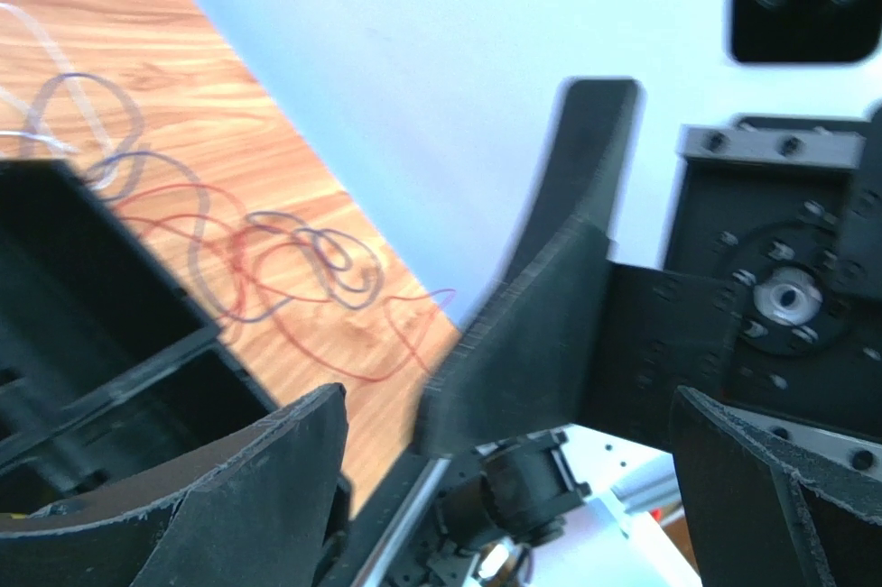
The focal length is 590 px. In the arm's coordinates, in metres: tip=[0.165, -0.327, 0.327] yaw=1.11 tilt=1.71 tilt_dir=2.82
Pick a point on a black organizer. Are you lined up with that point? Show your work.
Black organizer: pixel (34, 417)
Where the gripper would land if lowered straight down: (507, 404)
Offset right in the picture ≈ -0.083 m
Offset up in the picture ≈ 0.079 m, ignoring height (the point only appears below the landing spot because of the viewpoint)
Picture right, in the arm's axes = (cos(yaw), sin(yaw)) = (cos(1.11), sin(1.11)) = (0.445, 0.896)
Picture up, in the arm's axes = (-sin(yaw), cos(yaw)) = (-0.896, 0.445)
Move = offset right · picture right + offset up · picture up = -0.083 · (0.445, 0.896) + 0.079 · (-0.896, 0.445) = (-0.108, -0.039) m
Goal = tip + move = (0.165, -0.327) + (-0.108, -0.039) = (0.057, -0.366) m
Distance to move = √((-0.108)² + (-0.039)²) = 0.115 m
Lined up (within 0.02 m)? 0.115 ≥ 0.02, so no
